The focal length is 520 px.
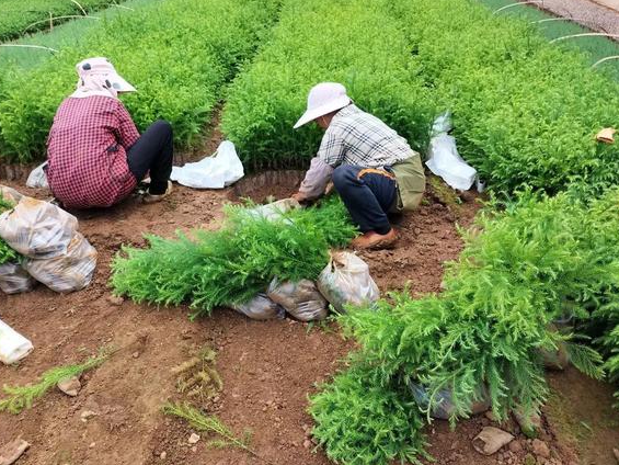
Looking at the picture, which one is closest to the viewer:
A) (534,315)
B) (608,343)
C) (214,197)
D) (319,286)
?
(534,315)

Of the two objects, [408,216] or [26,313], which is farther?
[408,216]

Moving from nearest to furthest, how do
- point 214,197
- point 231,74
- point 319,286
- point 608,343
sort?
point 608,343 < point 319,286 < point 214,197 < point 231,74

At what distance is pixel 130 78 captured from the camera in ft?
17.4

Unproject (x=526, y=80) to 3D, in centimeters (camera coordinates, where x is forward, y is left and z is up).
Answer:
(522, -216, 151)

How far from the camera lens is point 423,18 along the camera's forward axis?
8.02 metres

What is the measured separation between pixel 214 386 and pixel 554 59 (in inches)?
202

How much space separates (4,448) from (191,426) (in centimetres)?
89

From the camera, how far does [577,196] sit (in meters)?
3.73

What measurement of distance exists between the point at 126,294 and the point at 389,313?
1.84 meters

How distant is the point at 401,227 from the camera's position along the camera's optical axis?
4.14 metres

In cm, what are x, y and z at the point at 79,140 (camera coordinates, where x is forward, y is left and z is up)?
(384, 171, 68)

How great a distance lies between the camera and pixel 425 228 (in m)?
4.16

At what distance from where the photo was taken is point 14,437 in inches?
101

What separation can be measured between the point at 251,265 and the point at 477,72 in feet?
12.1

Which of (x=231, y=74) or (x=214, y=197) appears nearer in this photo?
(x=214, y=197)

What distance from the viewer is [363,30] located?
701cm

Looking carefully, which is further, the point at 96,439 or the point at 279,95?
the point at 279,95

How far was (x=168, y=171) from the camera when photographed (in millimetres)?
4459

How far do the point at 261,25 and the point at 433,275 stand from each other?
20.6 feet

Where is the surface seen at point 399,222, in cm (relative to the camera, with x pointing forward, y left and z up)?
(419, -72, 8)

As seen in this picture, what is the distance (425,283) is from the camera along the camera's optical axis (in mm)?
3449

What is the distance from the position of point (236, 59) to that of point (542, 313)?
5844mm
